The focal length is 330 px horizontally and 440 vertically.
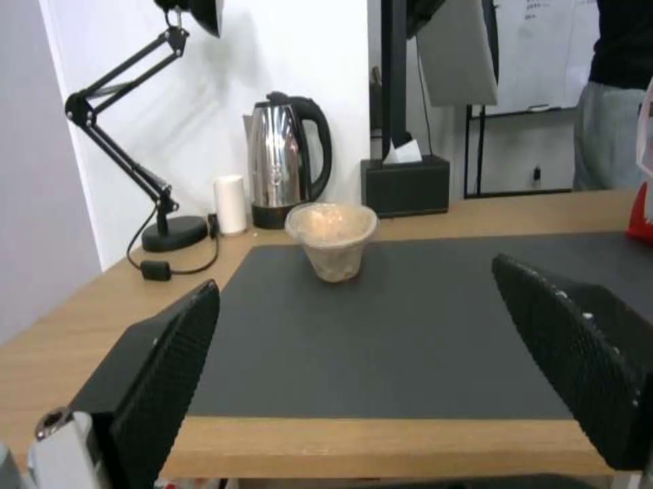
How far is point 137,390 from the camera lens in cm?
7.5

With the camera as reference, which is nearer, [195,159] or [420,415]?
[420,415]

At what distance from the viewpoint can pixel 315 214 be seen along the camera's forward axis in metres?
0.62

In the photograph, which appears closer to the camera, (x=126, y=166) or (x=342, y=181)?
(x=126, y=166)

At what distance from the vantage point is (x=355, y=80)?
2.694 feet

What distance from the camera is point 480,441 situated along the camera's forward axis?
0.822ft

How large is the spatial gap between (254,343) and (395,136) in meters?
0.72

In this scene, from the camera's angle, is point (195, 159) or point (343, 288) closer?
point (343, 288)

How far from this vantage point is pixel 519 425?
0.26m

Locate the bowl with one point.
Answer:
[332, 238]

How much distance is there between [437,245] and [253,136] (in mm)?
439

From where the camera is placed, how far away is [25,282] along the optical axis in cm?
79.9

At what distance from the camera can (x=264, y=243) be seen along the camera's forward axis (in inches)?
27.24

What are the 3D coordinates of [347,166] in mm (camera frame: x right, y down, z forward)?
(55, -163, 878)

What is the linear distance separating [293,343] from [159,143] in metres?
0.73

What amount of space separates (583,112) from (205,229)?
127.2 cm

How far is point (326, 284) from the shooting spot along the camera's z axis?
1.652ft

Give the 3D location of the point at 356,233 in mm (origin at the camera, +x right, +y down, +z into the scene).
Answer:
(50, -19, 568)
